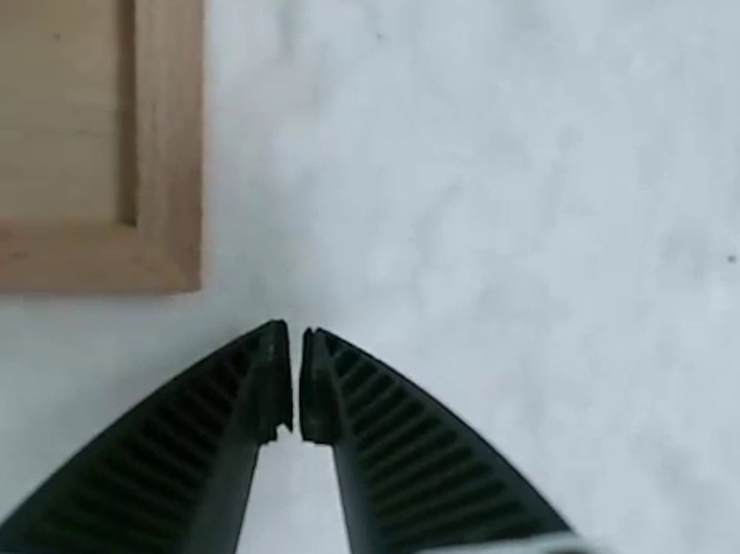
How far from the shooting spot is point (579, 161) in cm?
12.6

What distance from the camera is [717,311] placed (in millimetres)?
135

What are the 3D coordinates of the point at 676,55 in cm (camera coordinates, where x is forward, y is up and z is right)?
(12.3, 3.6, 5.0)

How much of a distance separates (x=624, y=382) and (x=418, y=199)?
50 mm

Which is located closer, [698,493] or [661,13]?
[661,13]

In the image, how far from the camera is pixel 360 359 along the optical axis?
113 millimetres

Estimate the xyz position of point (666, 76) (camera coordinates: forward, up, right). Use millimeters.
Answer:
(124, 33, 49)

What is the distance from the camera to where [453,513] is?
0.088 m

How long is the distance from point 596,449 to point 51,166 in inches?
4.16

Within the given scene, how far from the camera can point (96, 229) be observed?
0.113 m

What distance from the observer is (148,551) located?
0.273 ft

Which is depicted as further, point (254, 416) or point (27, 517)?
point (254, 416)

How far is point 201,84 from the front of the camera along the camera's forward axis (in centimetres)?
11.2

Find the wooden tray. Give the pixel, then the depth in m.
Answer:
(168,64), 0.109 m

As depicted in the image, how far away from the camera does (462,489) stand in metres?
0.091

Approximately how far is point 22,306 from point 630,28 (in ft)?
0.359

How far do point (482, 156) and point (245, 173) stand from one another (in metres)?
0.039

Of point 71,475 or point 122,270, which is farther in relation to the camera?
point 122,270
